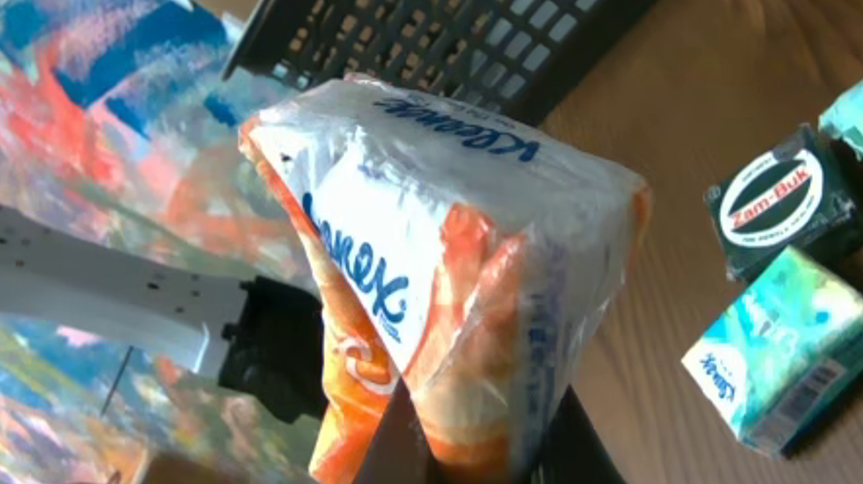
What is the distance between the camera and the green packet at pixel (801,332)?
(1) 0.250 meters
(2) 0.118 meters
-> 1
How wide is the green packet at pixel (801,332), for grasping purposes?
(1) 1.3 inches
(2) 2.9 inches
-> 2
